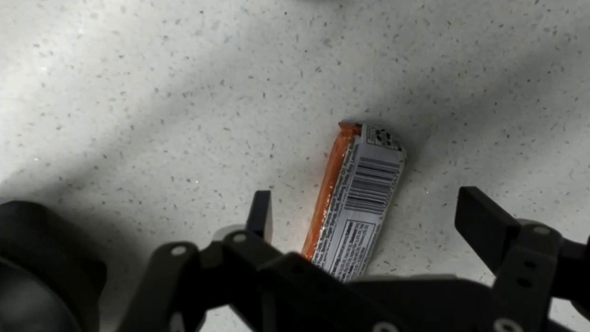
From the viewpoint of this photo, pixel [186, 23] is 0.178 metres away.
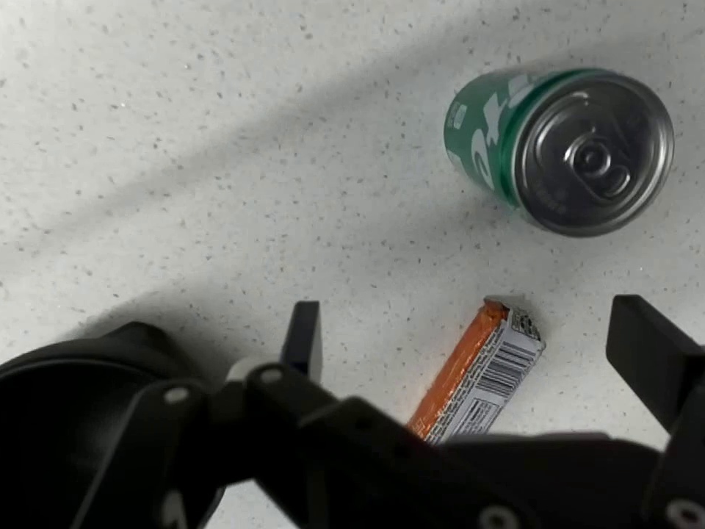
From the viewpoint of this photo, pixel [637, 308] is 0.144 metres away.
